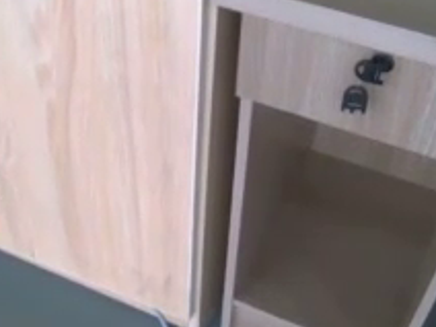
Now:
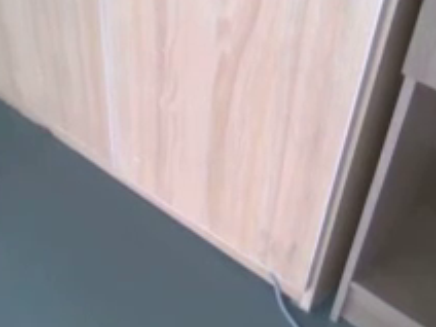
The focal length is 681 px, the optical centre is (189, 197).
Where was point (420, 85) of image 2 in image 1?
[257, 105]
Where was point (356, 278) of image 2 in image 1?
[238, 296]
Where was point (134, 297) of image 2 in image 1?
out of view
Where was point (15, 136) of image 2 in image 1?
out of view
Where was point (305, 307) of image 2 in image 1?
out of view
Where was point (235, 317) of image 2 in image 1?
out of view
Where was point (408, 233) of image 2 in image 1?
[279, 237]
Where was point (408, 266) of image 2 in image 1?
[285, 271]
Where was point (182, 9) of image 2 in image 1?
out of view
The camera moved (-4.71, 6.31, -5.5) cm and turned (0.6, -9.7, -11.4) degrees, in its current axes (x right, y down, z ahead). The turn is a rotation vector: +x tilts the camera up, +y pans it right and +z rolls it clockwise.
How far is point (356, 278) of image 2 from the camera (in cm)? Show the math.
Match in image 1: (238, 296)
Lens distortion: small
Without the rotation = (238, 296) rotated by (-0.6, 9.7, 11.4) degrees = (334, 325)
Shift in y = 325 - 278 = 47 px
Pixels from centre = 325 - 197 = 128 px
Depth = (focal length · move down - pixels from centre · move ahead) / shift = (681 · 6.31 - 128 · (-5.5)) / 47 = (4297.11 - (-704)) / 47 = 5001.11 / 47 = 106.4 cm
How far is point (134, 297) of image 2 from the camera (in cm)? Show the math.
Match in image 1: out of view, so can't triangulate
Depth by eye ≈ 114.9 cm
